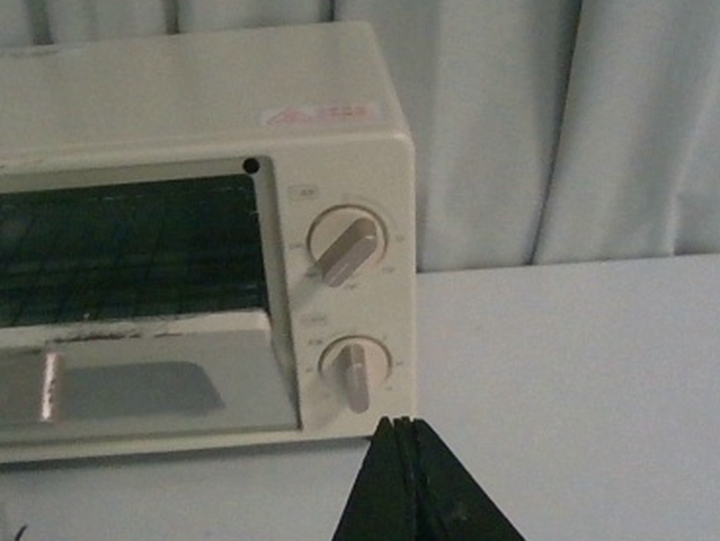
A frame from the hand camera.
which nearer the spot at pixel <676, 346> vs the spot at pixel <287, 204>: the spot at pixel <287, 204>
the spot at pixel <402, 256> depth value: 365 mm
depth to the spot at pixel <406, 256>: 366 mm
the spot at pixel <551, 485> depth from viewpoint: 439 mm
far object the spot at pixel <213, 151> vs the spot at pixel <689, 391>: the spot at pixel <689, 391>
